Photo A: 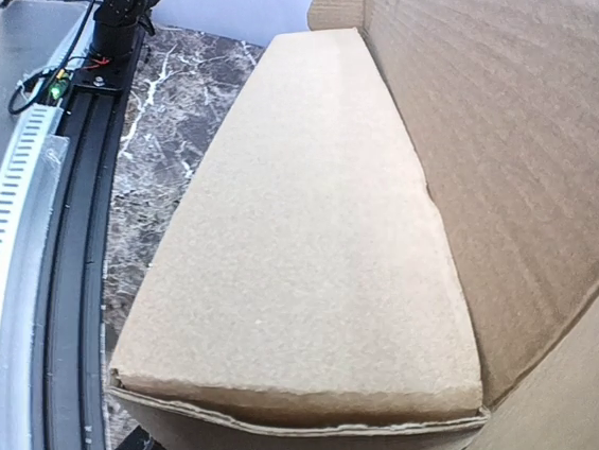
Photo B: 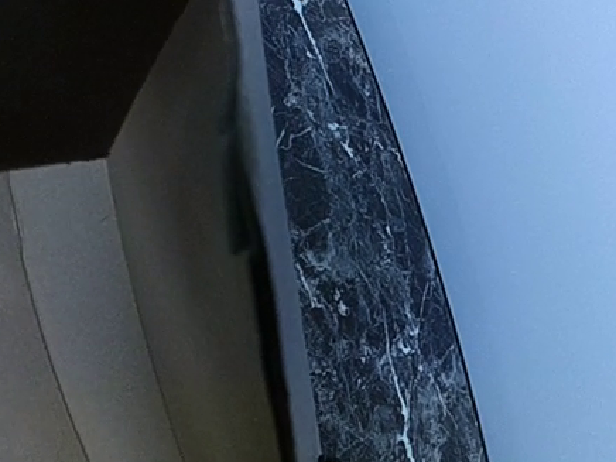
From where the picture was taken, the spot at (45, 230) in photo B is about 238 mm away.
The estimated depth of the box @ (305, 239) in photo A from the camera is 67 mm.
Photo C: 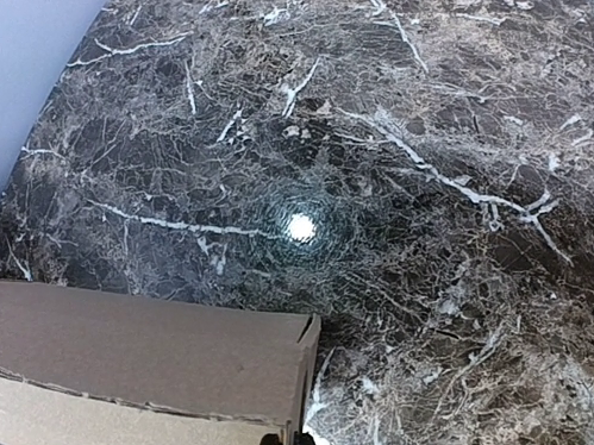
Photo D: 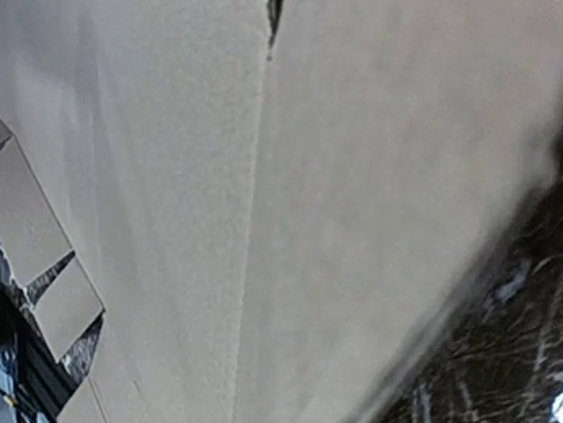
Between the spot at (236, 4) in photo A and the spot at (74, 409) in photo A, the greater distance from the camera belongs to the spot at (236, 4) in photo A.
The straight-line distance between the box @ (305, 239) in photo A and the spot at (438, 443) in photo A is 42 mm.
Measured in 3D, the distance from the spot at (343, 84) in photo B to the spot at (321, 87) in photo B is 37 mm.
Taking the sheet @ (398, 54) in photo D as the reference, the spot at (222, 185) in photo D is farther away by 66 mm.
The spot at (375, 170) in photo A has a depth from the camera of 83 mm.
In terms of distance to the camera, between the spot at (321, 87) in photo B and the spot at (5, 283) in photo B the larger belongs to the spot at (321, 87) in photo B.
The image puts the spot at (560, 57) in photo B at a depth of 422 mm.
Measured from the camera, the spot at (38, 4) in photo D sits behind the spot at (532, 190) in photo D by 239 mm.
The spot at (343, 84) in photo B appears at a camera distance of 496 mm.
